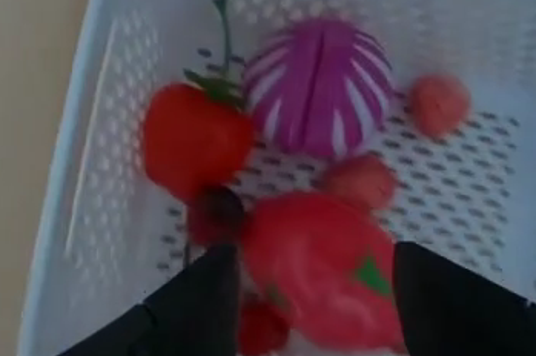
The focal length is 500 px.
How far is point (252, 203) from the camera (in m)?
0.205
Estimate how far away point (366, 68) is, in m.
0.172
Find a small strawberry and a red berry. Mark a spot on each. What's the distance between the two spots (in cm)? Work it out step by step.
Small strawberry: pixel (215, 209), depth ≈ 17.9 cm
Red berry: pixel (263, 329), depth ≈ 18.3 cm
Difference across the image ≈ 4.7 cm
Depth difference = 18.3 - 17.9 = 0.4 cm
Total distance = sqrt(difference across the image^2 + depth difference^2) = sqrt(4.7^2 + 0.4^2) = 4.7 cm
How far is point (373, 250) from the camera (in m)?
0.165
